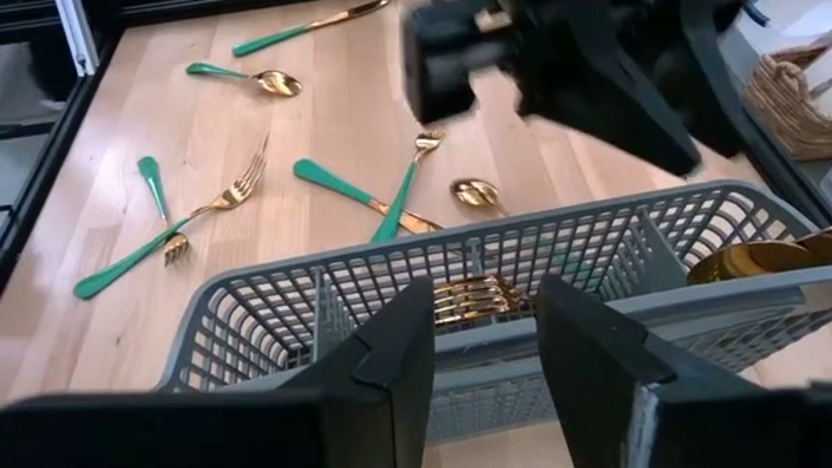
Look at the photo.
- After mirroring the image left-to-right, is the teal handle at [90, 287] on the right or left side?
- right
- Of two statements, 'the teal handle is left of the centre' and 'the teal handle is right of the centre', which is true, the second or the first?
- the first
